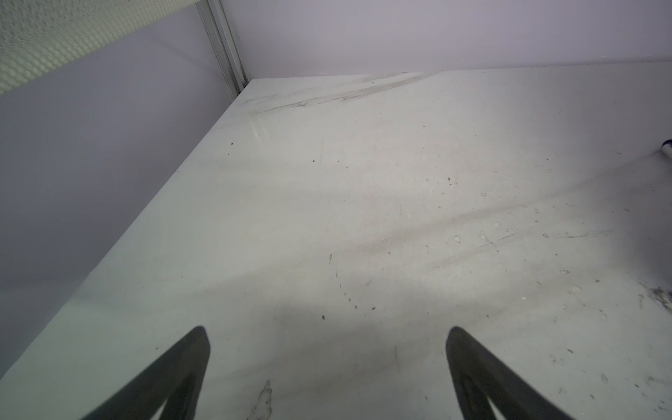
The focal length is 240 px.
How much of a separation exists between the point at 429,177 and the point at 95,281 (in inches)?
11.83

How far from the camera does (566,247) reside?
0.164 metres

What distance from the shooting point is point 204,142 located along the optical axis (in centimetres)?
30.7

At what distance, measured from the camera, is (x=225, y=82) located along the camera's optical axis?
43.2 cm

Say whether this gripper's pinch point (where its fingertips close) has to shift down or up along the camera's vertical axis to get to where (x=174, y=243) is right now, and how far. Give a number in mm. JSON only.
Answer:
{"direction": "up", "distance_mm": 20}

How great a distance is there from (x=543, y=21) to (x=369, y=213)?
355 mm

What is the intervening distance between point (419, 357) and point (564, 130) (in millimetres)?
263

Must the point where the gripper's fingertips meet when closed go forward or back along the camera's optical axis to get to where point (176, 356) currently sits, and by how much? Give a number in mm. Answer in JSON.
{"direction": "back", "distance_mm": 19}

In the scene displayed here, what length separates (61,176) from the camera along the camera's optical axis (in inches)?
8.38

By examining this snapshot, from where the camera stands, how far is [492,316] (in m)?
0.143

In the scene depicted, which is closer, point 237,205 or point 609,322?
point 609,322

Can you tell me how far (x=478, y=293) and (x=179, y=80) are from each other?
1.379 feet

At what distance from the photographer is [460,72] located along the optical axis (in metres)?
0.343

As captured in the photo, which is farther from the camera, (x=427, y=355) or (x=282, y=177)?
(x=282, y=177)

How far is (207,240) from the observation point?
0.207 meters

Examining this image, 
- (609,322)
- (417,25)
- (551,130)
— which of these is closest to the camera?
(609,322)

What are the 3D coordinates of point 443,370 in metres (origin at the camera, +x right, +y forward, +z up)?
(0.062, 0.130, -0.085)

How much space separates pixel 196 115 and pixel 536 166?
0.435 meters

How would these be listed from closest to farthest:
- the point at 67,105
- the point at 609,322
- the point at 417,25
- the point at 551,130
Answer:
the point at 609,322 < the point at 67,105 < the point at 551,130 < the point at 417,25

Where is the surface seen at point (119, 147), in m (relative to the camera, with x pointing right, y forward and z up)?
(-0.233, 0.259, 0.061)

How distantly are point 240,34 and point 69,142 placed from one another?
0.979 feet

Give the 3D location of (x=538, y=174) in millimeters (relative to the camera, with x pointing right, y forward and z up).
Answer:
(183, 208, 27)

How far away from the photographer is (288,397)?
0.131 m

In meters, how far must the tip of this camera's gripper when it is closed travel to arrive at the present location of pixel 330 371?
0.056

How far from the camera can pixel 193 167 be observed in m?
0.277

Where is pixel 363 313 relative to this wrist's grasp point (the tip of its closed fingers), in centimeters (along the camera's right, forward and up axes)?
(2.1, 5.8, -1.5)

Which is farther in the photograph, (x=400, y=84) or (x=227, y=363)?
(x=400, y=84)
